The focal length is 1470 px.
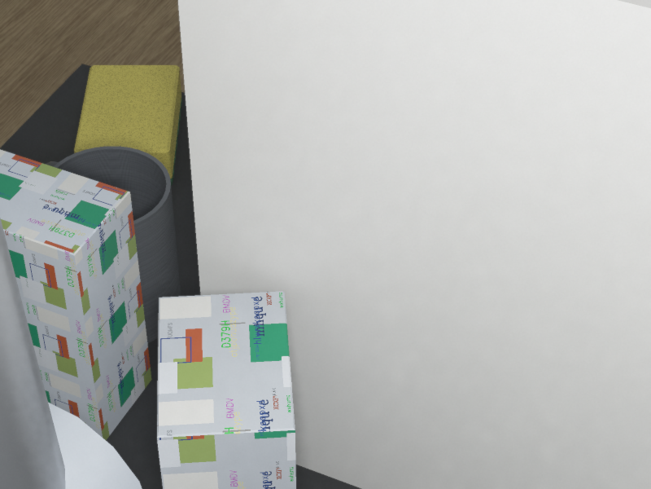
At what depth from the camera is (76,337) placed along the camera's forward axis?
34.78 inches

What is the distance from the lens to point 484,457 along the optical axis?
0.850 meters

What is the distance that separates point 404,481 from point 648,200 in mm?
290

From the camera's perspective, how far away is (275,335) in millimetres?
802

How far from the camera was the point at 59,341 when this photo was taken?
0.894 meters

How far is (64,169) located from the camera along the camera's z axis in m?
0.986

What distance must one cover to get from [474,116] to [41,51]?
1908 millimetres

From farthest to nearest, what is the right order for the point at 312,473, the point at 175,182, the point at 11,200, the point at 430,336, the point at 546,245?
the point at 175,182
the point at 312,473
the point at 11,200
the point at 430,336
the point at 546,245

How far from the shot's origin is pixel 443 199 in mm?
736

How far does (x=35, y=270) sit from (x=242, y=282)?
4.82 inches

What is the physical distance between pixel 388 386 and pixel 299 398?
0.069 meters

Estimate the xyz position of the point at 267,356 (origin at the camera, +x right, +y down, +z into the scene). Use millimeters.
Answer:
(-31, 60, 791)

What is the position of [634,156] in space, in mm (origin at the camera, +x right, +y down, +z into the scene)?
(141, -40, 669)

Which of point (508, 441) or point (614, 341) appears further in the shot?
point (508, 441)

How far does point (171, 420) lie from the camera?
2.486 feet

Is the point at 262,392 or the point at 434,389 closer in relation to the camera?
the point at 262,392

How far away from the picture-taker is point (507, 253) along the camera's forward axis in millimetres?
741

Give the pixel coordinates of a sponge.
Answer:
(133, 110)
